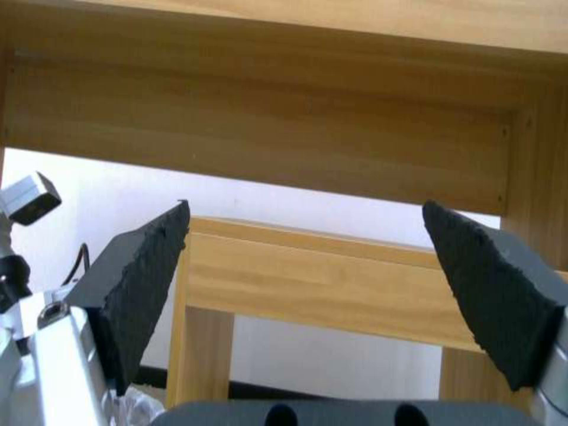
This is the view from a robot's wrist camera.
* **farther one between the point at 397,366 and the point at 397,331:** point at 397,366
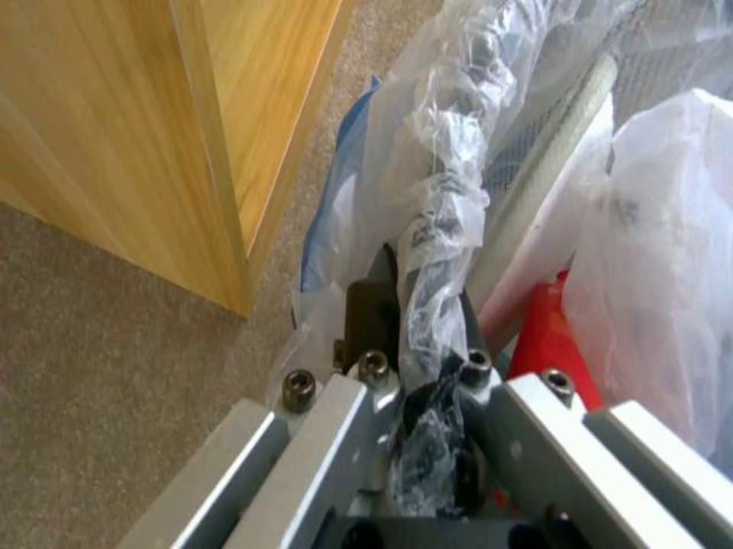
* **farther one between the point at 46,155 and the point at 37,402:** point at 37,402
